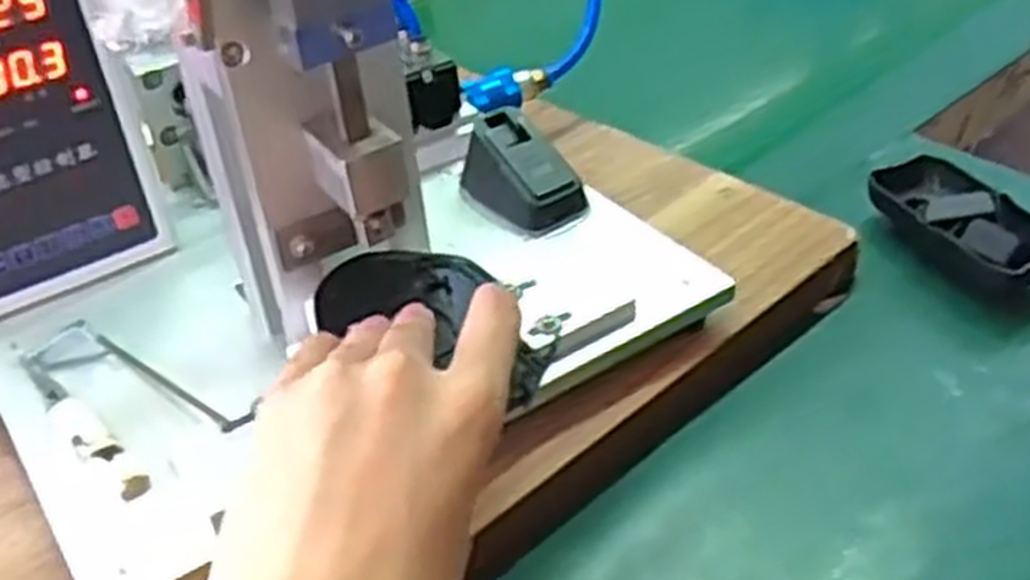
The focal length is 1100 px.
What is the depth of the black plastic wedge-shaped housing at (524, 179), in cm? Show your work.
Endpoints: (476, 117), (571, 221)
Actual size: about 7.2 cm
Size in pixels = sqrt((571 - 476)^2 + (221 - 117)^2) = 141 px
Depth = focal length * actual size / size in pixels = 1100 * 7.2 / 141 = 56.2 cm
